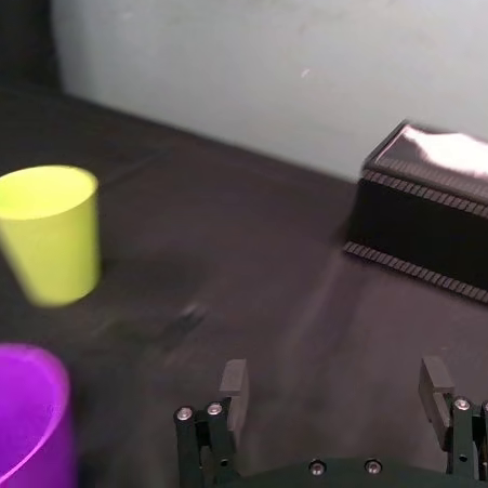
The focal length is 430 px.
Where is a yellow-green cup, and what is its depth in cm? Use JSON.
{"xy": [27, 200], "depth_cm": 29.1}
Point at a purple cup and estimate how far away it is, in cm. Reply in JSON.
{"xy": [15, 439], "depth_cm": 19.7}
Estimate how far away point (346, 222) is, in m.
0.445
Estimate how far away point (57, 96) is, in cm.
62.9
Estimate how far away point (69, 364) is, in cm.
26.5
